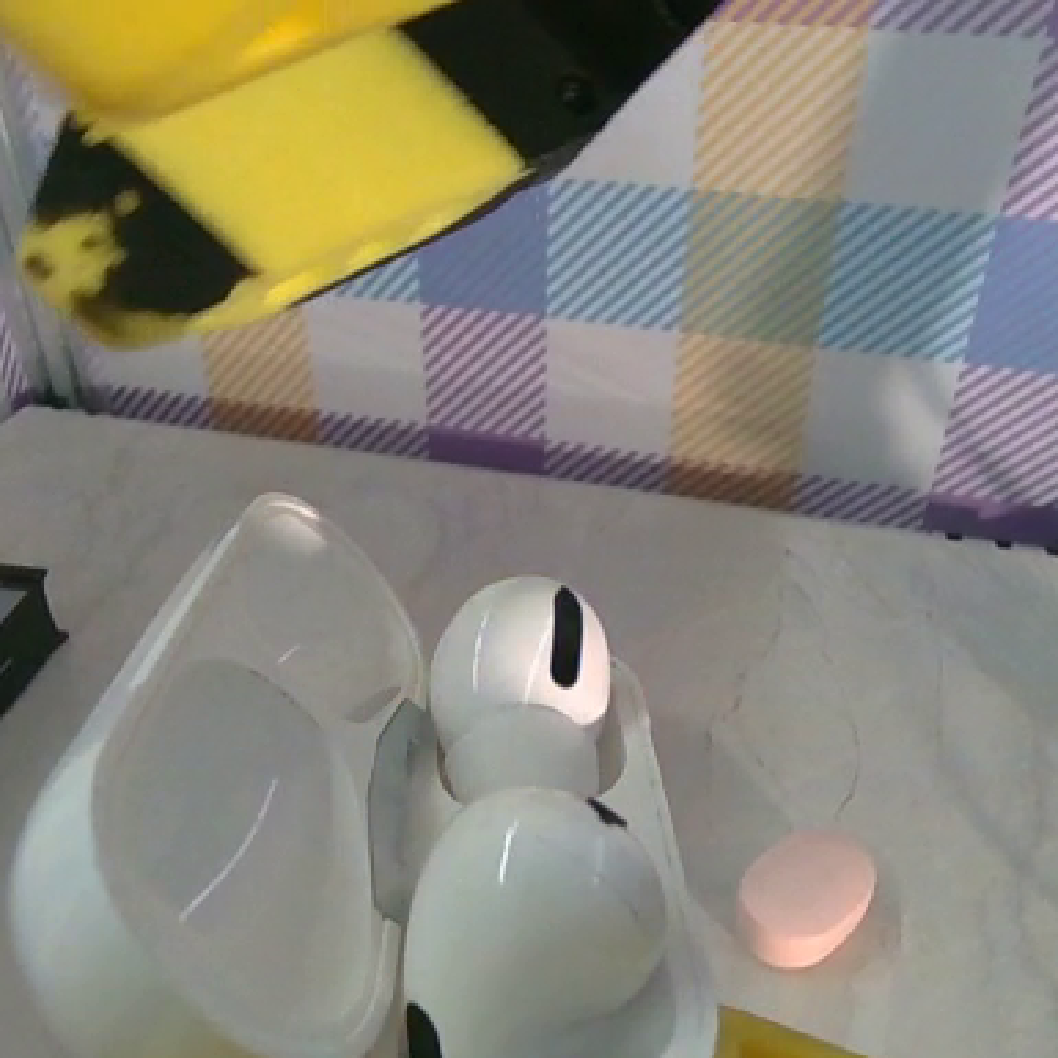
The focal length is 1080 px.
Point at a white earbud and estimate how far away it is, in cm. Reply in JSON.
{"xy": [534, 941], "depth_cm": 5.7}
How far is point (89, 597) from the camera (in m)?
0.587
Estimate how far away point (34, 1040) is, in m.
0.379
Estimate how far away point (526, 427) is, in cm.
76.4
